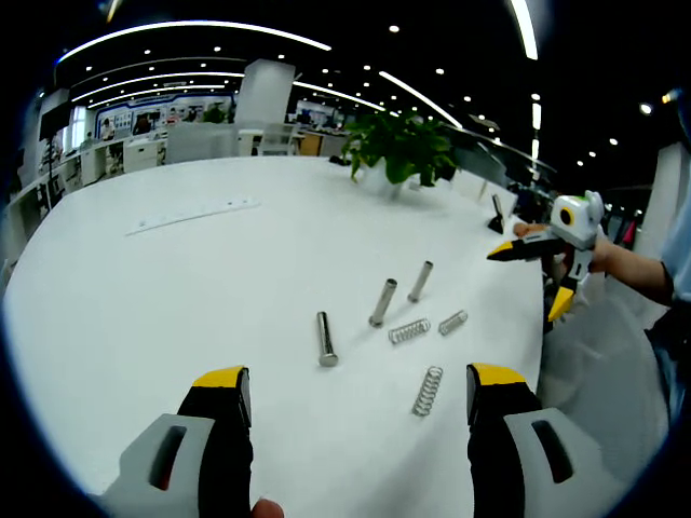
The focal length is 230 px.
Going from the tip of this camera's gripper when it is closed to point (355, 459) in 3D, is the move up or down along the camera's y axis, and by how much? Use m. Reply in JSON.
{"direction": "down", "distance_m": 0.086}

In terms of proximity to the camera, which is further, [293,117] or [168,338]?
[293,117]

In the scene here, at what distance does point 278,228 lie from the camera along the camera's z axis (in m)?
0.383

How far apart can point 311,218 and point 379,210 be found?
0.207m

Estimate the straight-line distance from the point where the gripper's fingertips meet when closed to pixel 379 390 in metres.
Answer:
0.086

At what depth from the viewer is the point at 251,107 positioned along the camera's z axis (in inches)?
151.56

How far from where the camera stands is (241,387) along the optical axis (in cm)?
8.1

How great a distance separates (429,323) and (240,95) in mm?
5757

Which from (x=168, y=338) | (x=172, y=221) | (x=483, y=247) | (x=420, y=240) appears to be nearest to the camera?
(x=168, y=338)

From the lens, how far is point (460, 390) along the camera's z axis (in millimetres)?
190

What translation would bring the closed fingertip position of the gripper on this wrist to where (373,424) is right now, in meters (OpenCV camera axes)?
(0.011, 0.072, 0.034)

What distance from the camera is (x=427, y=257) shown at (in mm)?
421

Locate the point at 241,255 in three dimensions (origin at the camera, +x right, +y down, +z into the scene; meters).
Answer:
(-0.159, -0.010, 0.294)

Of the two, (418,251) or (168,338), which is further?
(418,251)

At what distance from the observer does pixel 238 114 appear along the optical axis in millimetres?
3841

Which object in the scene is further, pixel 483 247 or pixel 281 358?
pixel 483 247

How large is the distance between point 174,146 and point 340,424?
1346 mm

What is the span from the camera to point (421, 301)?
0.301 meters

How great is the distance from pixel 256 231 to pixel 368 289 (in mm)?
211

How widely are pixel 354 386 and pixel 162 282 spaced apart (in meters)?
0.253

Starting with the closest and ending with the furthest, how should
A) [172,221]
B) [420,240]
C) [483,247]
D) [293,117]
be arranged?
[172,221] → [420,240] → [483,247] → [293,117]

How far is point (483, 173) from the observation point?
4.635 m

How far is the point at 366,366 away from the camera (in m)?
0.199

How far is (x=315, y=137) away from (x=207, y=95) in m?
3.488

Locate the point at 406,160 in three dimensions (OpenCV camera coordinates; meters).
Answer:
(0.146, -0.288, 0.592)

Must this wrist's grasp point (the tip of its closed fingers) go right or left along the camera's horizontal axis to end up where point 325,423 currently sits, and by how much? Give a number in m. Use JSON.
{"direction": "left", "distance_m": 0.026}

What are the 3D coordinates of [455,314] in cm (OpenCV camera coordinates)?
(13.1, 6.8, 27.4)
